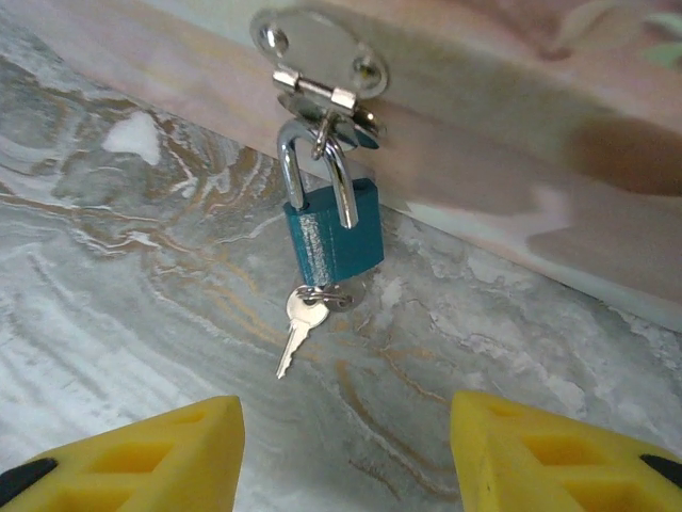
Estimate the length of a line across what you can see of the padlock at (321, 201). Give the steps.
Real size ≈ 2.5 cm
Edges: (284, 205), (378, 196)
Size in pixels = √((378 - 284)² + (205 - 196)²) = 94 px
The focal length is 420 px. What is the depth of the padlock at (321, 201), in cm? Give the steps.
Distance = focal length · real size / size in pixels = 420 · 2.5 / 94 = 11.2 cm
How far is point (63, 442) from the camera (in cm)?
12.9
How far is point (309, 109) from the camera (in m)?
0.08
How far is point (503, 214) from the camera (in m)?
0.10
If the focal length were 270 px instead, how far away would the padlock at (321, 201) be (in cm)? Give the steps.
Distance = focal length · real size / size in pixels = 270 · 2.5 / 94 = 7.2 cm
